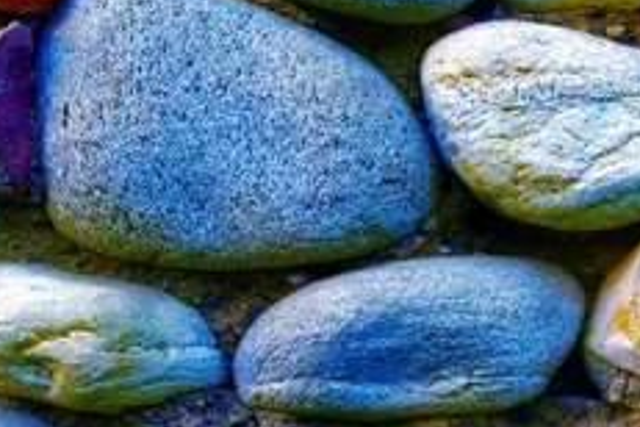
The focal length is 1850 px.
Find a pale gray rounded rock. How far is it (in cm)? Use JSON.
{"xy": [220, 131], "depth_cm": 87.3}
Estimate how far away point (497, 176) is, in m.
0.884
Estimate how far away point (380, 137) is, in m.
0.888
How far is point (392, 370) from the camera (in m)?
0.870
